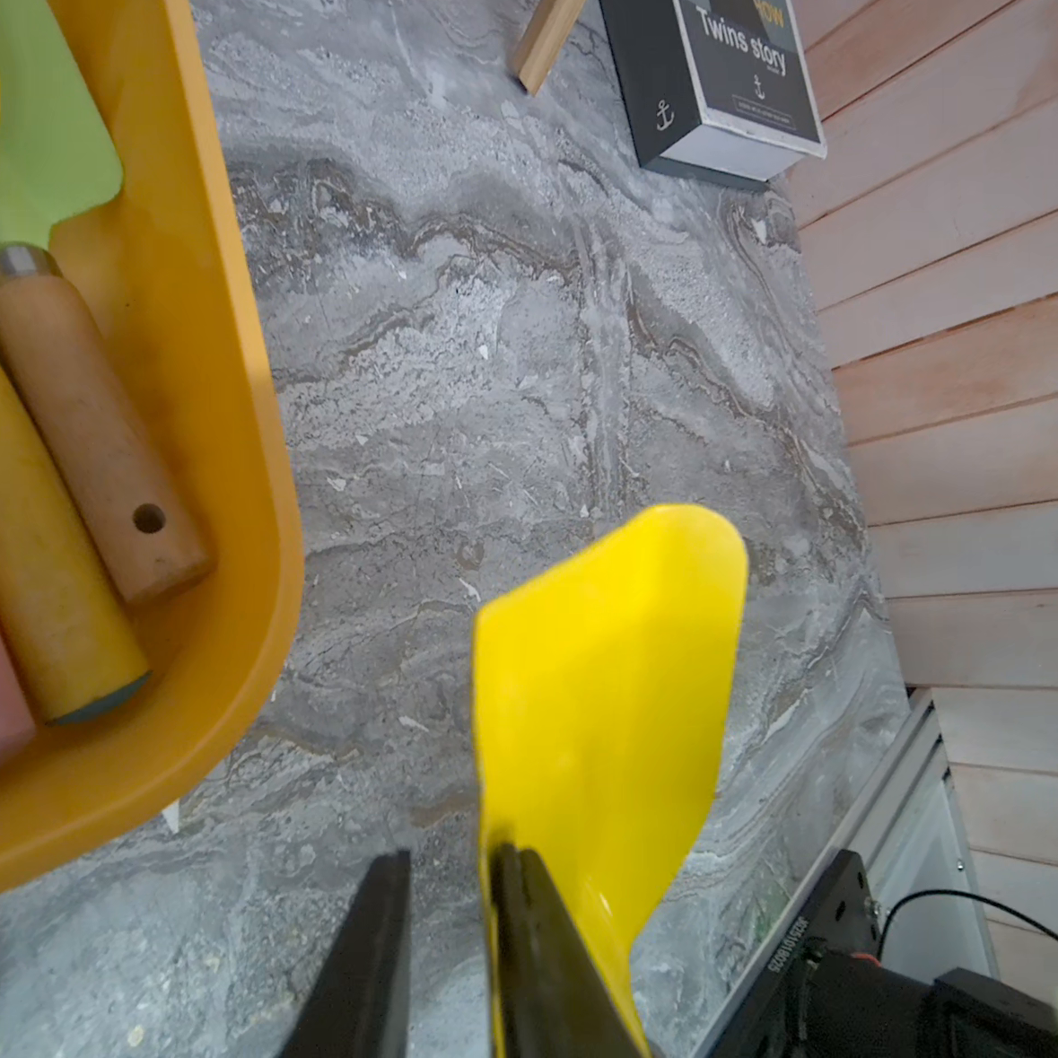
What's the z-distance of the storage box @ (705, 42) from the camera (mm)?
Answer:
335 mm
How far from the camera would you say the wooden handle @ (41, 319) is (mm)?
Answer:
145 mm
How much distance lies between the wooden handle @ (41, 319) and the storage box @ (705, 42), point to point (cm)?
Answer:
36.9 cm
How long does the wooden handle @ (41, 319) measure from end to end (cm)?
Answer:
8.0 cm
